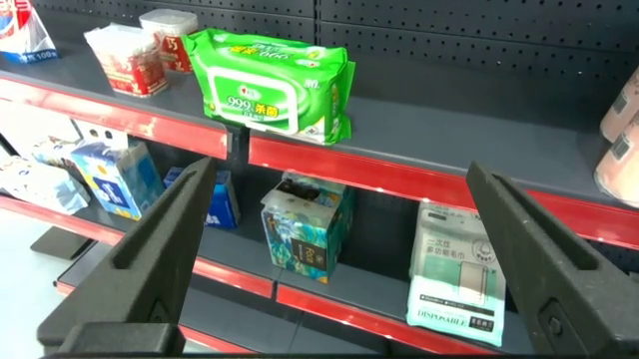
Depth comparison between pixel 464,251 and pixel 290,65: which is farther? Pixel 464,251.
What's the camera depth reading for pixel 287,41? Roughly 39.7 cm.
What's the depth of pixel 425,148 in this frame? Roughly 40.8 cm.
In this image, is pixel 475,284 over 45 cm away from the camera? Yep.
